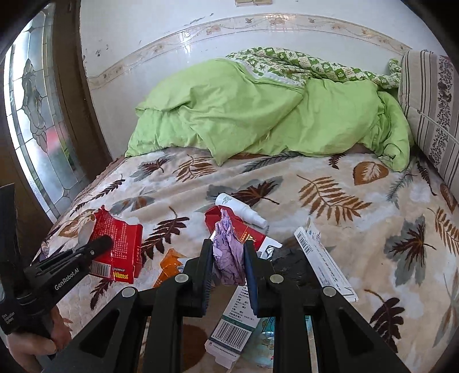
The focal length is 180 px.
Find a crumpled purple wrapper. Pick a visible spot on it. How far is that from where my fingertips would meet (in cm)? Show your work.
Where the fingertips would meet: at (228, 246), depth ≈ 12.9 cm
Crumpled purple wrapper: at (227, 258), depth ≈ 10.7 cm
Ahead = object depth - fingertip depth = 10.7 - 12.9 = -2.2 cm
Right of the fingertips ≈ 0.0 cm
Down from the fingertips ≈ 0.1 cm
Straight-line distance = sqrt(ahead^2 + right^2 + down^2) = sqrt((-2.2)^2 + 0.0^2 + 0.1^2) = 2.2 cm
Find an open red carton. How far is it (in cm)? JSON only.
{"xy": [252, 233], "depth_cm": 21.9}
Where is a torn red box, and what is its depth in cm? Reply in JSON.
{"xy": [120, 249], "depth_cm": 18.3}
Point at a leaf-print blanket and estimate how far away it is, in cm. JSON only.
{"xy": [358, 229], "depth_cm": 22.7}
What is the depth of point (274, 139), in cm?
48.4
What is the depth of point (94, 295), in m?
0.191
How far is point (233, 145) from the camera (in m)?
0.469
